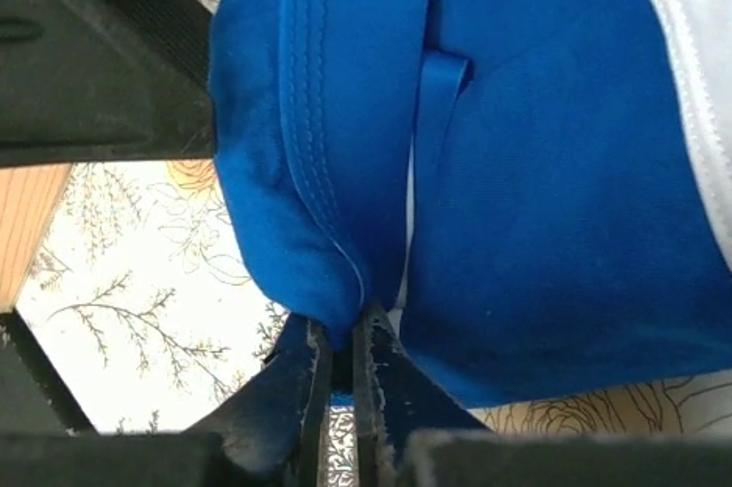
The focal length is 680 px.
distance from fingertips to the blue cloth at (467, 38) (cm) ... 6.4
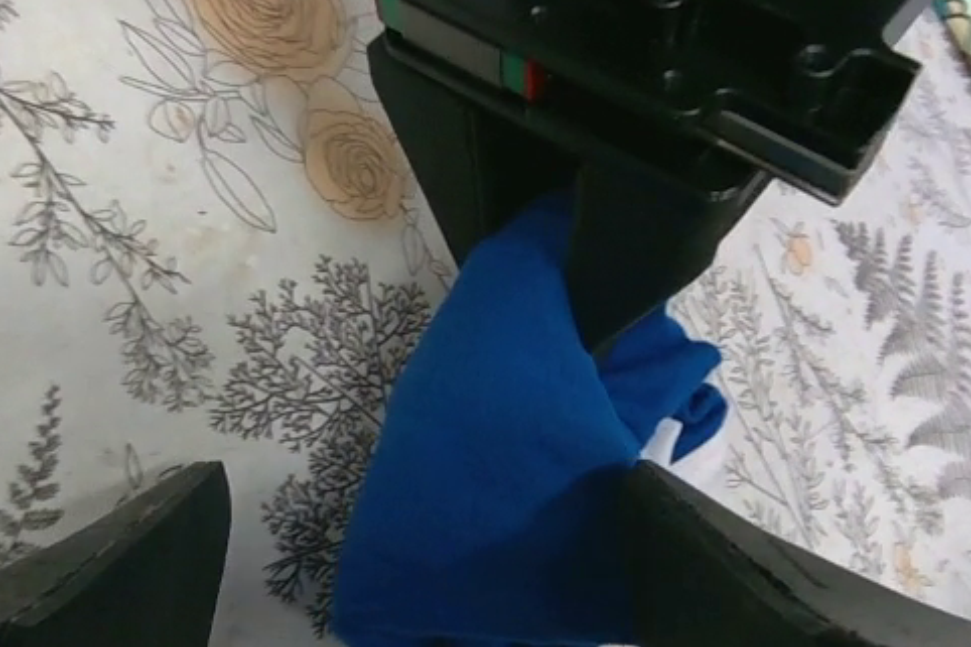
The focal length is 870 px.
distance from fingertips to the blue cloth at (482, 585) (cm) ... 2.0
